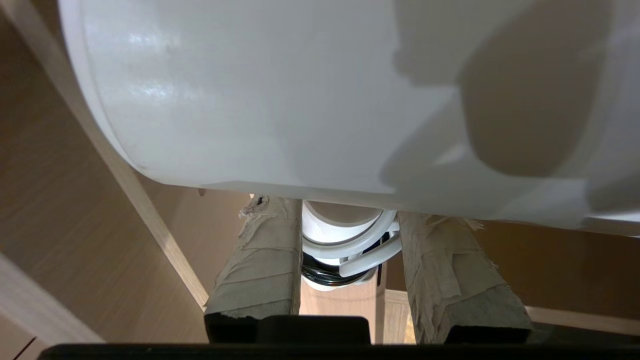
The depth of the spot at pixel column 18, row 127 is 0.167 m.
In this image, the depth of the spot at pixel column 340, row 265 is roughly 0.144 m.
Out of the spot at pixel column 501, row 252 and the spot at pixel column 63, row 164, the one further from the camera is the spot at pixel column 501, row 252.
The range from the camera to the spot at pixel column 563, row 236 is 0.266 m.
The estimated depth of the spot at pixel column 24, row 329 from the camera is 0.181 m.
